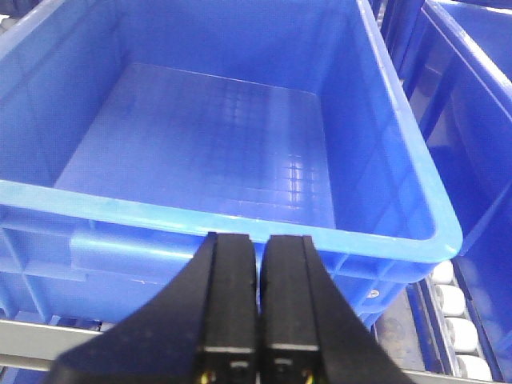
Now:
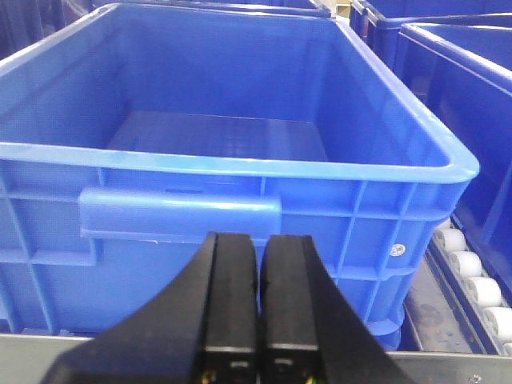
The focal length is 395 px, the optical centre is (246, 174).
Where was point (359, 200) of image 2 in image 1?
[341, 263]
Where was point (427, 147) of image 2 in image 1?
[418, 199]
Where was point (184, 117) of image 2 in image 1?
[184, 75]
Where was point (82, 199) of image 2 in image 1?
[73, 242]
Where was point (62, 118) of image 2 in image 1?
[57, 92]
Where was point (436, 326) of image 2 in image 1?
[397, 342]
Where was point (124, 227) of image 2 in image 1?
[112, 268]
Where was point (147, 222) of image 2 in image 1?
[135, 266]
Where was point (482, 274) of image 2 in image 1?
[452, 282]
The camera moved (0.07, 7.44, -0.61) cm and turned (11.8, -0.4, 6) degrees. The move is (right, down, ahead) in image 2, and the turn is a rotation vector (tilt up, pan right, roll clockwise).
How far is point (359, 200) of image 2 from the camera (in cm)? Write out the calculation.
In image 1: (341, 263)
Lens distortion: small
Without the rotation = (341, 263) rotated by (-11.8, 0.4, -6) degrees = (364, 342)
Disparity in y = 342 - 200 = 142 px
Pixels from centre = 342 - 174 = 168 px
Depth = (focal length · move down - pixels from centre · move ahead) / disparity = (395 · 7.44 - 168 · (-0.61)) / 142 = (2938.8 - (-102.48)) / 142 = 3041.28 / 142 = 21.4 cm
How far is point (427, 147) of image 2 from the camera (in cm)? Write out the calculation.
In image 1: (418, 199)
Lens distortion: small
Without the rotation = (418, 199) rotated by (-11.8, 0.4, -6) degrees = (433, 264)
Disparity in y = 264 - 147 = 117 px
Pixels from centre = 264 - 174 = 90 px
Depth = (focal length · move down - pixels from centre · move ahead) / disparity = (395 · 7.44 - 90 · (-0.61)) / 117 = (2938.8 - (-54.9)) / 117 = 2993.7 / 117 = 25.6 cm
